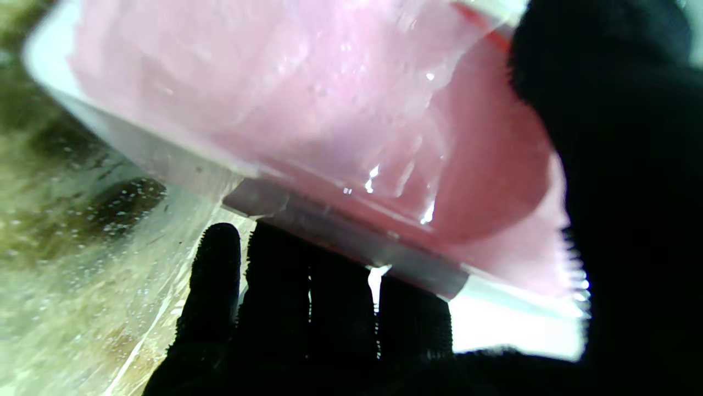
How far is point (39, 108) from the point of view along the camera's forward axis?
62 millimetres

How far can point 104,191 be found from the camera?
0.090 meters

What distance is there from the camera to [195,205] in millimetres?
146

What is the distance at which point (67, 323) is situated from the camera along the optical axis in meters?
0.104

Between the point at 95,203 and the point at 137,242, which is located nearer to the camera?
the point at 95,203

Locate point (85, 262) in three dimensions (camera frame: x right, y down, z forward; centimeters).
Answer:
(-8.4, 2.2, 9.8)

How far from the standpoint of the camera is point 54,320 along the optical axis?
0.097 meters

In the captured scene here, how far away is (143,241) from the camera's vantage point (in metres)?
0.121

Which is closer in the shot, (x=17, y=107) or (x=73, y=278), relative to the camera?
(x=17, y=107)

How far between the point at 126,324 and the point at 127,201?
7.9cm

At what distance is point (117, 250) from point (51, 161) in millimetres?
50

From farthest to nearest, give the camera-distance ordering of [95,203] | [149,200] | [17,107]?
[149,200] → [95,203] → [17,107]

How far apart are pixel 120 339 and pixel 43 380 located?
0.039 metres

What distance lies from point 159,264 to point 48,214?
0.074 m

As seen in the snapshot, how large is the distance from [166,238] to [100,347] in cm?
5.4

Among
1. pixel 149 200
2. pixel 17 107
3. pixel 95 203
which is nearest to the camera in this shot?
pixel 17 107

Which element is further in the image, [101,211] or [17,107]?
[101,211]

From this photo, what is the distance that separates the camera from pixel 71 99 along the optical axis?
0.212 ft

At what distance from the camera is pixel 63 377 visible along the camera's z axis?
11.6cm

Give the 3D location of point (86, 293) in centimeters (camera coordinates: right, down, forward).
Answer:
(-9.0, 3.4, 10.5)

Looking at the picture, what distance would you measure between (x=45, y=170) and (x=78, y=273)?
4.4 cm

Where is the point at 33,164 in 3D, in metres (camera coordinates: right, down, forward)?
(-0.070, -0.007, 0.067)

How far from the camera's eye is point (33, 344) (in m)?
0.094
